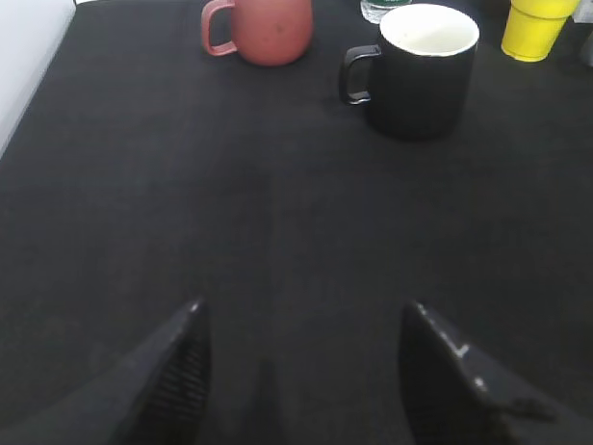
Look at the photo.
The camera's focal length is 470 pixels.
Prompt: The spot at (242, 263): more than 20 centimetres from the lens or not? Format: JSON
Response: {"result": true}

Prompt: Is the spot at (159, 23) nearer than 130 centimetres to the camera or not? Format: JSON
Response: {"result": true}

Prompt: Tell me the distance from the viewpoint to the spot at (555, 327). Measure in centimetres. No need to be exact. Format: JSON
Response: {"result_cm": 31}

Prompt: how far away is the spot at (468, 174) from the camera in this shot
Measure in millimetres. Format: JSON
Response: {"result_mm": 398}

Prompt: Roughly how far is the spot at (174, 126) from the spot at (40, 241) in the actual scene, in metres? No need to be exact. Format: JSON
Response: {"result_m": 0.16}

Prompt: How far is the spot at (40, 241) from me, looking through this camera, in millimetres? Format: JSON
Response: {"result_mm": 360}

